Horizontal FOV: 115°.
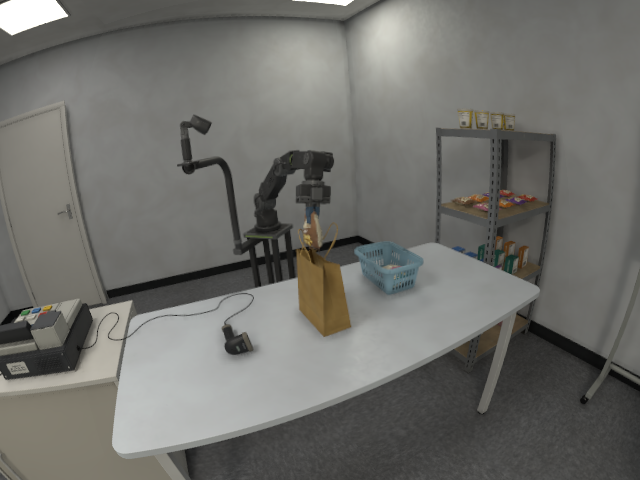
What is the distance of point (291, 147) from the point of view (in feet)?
10.718

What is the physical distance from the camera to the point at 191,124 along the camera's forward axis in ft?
3.054

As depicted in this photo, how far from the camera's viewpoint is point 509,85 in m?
1.652

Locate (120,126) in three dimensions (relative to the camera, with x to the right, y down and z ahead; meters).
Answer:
(-1.900, -1.081, 2.492)

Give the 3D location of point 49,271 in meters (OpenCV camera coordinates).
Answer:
(-2.748, 0.320, 2.411)

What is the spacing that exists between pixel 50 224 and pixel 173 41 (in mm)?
2148

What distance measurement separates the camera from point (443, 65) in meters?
2.096

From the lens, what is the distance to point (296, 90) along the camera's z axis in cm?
310.6

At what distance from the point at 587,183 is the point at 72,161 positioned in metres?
4.066

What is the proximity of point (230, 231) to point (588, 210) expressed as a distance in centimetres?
311.1

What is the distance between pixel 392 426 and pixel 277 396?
95.9 cm

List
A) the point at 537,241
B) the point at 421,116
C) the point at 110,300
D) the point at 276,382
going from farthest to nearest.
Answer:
the point at 110,300 > the point at 421,116 > the point at 537,241 > the point at 276,382

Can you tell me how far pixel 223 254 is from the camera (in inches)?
129.18

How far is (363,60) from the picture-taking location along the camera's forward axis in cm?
297.4

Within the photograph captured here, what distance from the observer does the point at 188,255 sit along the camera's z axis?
3.124 metres

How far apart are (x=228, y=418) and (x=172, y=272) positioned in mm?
2780

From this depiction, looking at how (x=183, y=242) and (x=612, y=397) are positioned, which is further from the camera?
(x=183, y=242)

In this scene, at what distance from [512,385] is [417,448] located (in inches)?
27.92

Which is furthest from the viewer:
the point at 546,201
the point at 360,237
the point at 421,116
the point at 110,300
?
the point at 360,237

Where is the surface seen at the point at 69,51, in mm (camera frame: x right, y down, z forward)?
(-2423, -1823, 2019)

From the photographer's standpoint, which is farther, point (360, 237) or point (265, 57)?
point (360, 237)

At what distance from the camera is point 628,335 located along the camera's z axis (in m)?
1.175
